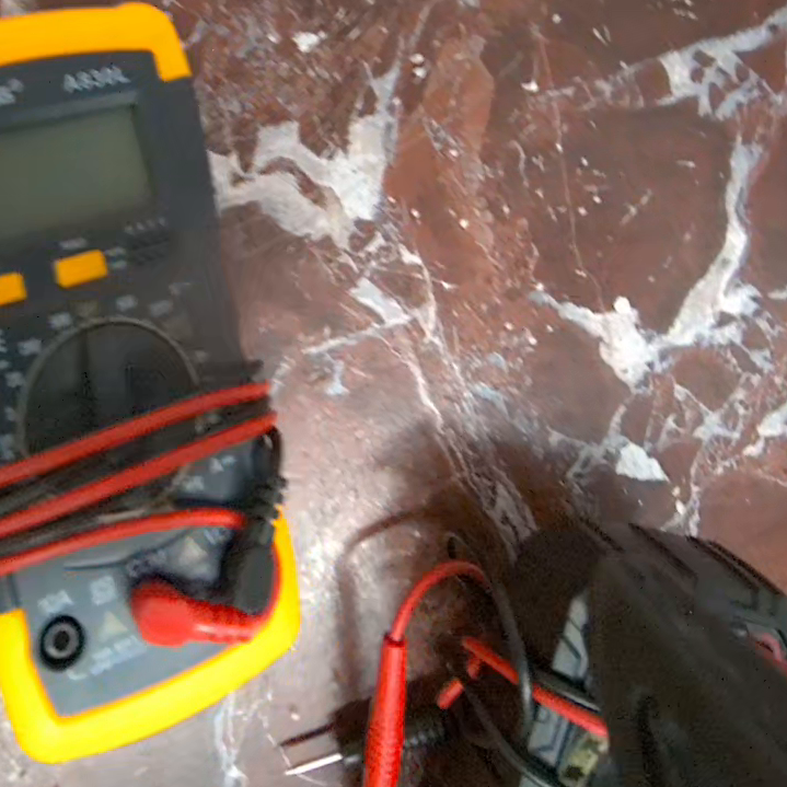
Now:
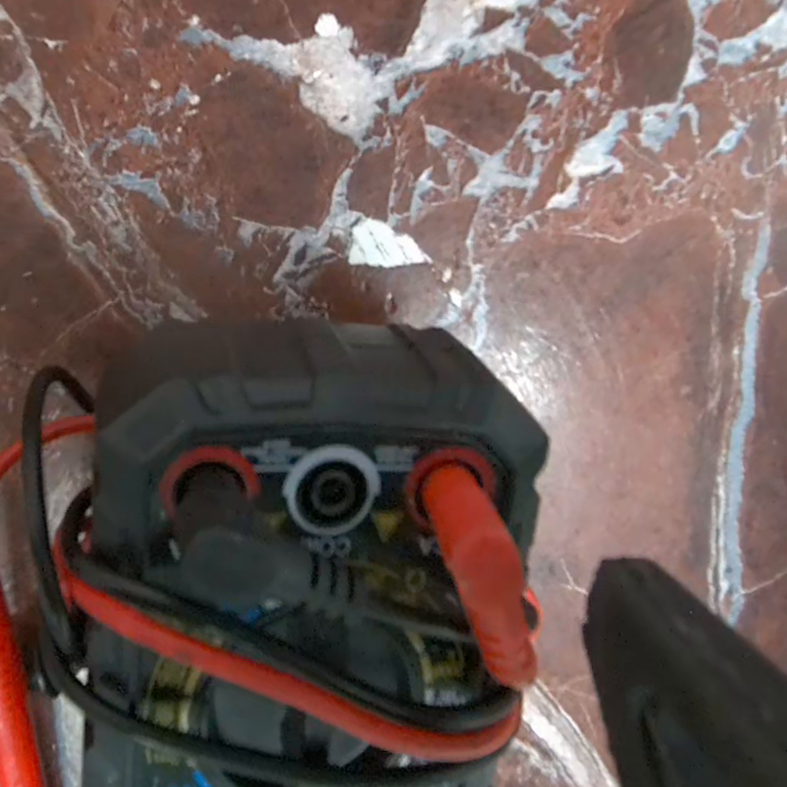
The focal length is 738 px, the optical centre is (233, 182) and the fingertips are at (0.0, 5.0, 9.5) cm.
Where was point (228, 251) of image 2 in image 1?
[540, 451]
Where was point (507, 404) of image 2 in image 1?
out of view
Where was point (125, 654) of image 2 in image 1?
[559, 743]
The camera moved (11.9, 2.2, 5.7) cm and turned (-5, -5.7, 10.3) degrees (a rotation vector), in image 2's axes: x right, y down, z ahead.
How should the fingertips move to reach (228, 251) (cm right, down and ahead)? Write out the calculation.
Match in image 1: (540, 451)
Lens distortion: small
Without the rotation = (540, 451) rotated by (5, 5.7, -10.3) degrees = (660, 325)
Parallax in x = 660 - 228 = 432 px
Pixels from centre = 660 - 233 = 427 px
Depth = (focal length × move right - pixels from centre × move ahead) / parallax = (738 × 11.9 - 427 × 5.7) / 432 = (8782.2 - 2433.9) / 432 = 6348.3 / 432 = 14.7 cm
Right of the camera = (x - centre x) × depth / focal length = (228 - 233) × 14.7 / 738 = -0.1 cm
Down from the camera = (y - centre y) × depth / focal length = (251 - 182) × 14.7 / 738 = 1.4 cm
From the fingertips = (right, down, depth) - fingertips = (-0.1, 1.4, 14.7) - (0.0, 5.0, 9.5) = (-0.1, -3.6, 5.2) cm
Would the fingertips close on that exact spot? no
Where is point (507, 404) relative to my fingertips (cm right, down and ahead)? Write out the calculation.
Match in image 1: out of view, so can't triangulate
Estimated depth ≈ 10.5 cm
Right of the camera ≈ 3.9 cm
Down from the camera ≈ 3.0 cm
From the fingertips = (right, down, depth) - fingertips = (3.9, 3.0, 10.5) - (0.0, 5.0, 9.5) = (3.9, -2.0, 1.0) cm
Would the fingertips close on that exact spot? no
